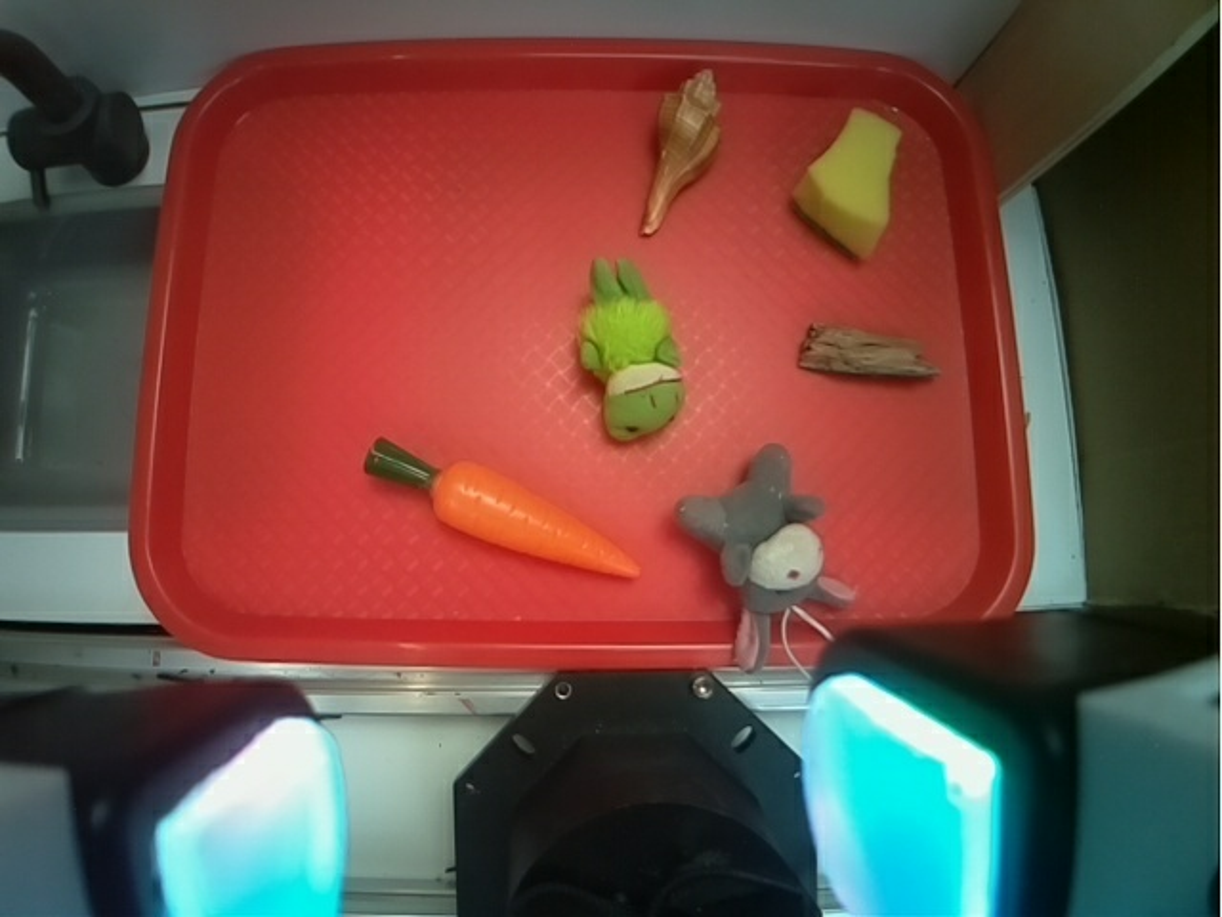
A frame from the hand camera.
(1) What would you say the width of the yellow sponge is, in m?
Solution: About 0.039 m.
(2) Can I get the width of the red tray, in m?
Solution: About 0.407 m.
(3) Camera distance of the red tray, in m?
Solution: About 0.303 m.
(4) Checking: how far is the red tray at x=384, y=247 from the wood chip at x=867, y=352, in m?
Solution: About 0.234 m.
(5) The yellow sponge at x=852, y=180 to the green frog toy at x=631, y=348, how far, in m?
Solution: About 0.134 m.
